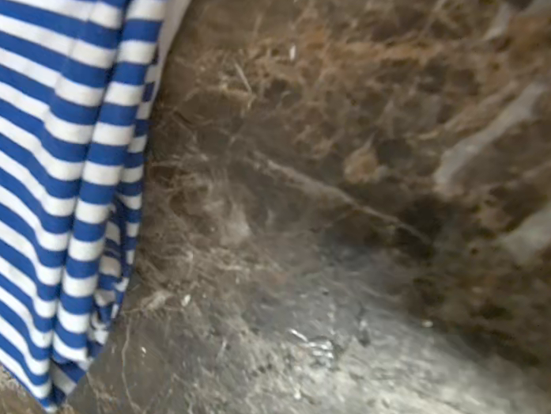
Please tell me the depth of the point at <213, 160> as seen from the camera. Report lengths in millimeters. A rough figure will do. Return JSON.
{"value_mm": 137}
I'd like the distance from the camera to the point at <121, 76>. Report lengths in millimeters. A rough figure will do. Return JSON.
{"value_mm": 130}
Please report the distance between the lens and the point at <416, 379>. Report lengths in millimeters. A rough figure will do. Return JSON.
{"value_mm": 126}
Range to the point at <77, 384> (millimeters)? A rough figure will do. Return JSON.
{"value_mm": 182}
